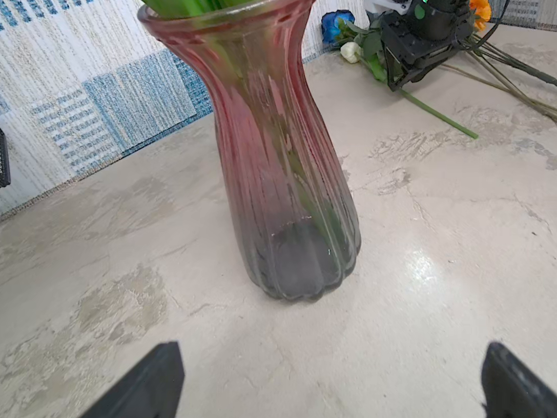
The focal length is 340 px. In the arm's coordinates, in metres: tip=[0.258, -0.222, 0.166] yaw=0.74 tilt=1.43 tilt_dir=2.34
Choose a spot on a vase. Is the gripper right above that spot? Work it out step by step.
Vase: at (294, 216)
Going straight down, the gripper lands: below the image
Offset right in the image ≈ -0.033 m
Offset up in the image ≈ 0.129 m
Image right, in the arm's axes = (cos(yaw), sin(yaw)) = (cos(0.74), sin(0.74)) = (0.738, 0.674)
Image up, in the arm's axes = (-sin(yaw), cos(yaw)) = (-0.674, 0.738)
Move = offset right × image right + offset up × image up = -0.033 × (0.738, 0.674) + 0.129 × (-0.674, 0.738) = (-0.111, 0.073) m
Target = tip + move = (0.258, -0.222) + (-0.111, 0.073) = (0.147, -0.149) m
Length of the move = √((-0.111)² + 0.073²) = 0.133 m
Lined up (within 0.02 m)? 0.133 ≥ 0.02, so no
